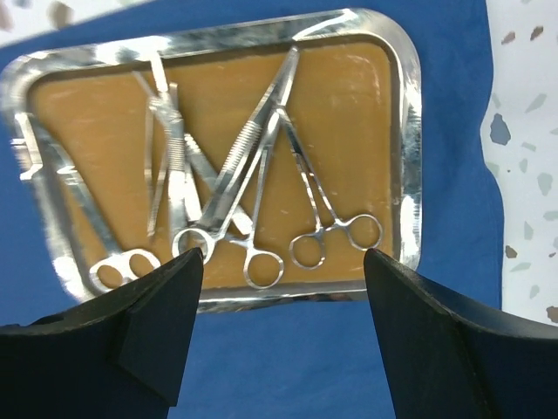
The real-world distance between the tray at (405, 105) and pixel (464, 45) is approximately 5.1cm.
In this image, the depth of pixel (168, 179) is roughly 23.0cm.
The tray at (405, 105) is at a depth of 20.7cm.
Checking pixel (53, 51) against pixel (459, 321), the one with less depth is pixel (459, 321).
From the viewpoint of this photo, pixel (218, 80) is 21.0cm away.
